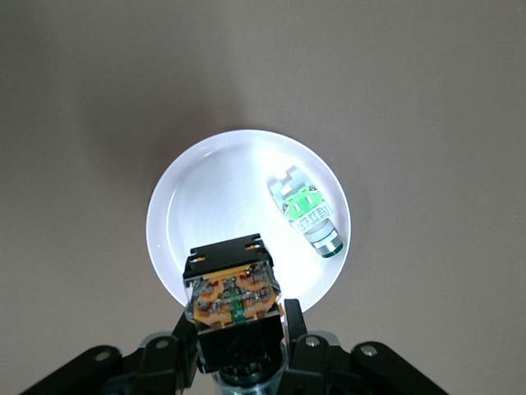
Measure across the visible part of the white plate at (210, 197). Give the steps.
Real span ≈ 18.0 cm
Opposite edges: (148, 214), (350, 223)
Apparent span = sqrt((350 - 148)^2 + (223 - 214)^2) = 202 px
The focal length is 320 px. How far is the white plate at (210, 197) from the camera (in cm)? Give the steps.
Depth = focal length * real span / apparent span = 320 * 18.0 / 202 = 28.5 cm
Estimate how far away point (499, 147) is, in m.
0.303
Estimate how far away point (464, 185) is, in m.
0.308
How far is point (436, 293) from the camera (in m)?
0.326
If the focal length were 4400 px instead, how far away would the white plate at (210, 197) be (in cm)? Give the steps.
Depth = focal length * real span / apparent span = 4400 * 18.0 / 202 = 392.1 cm
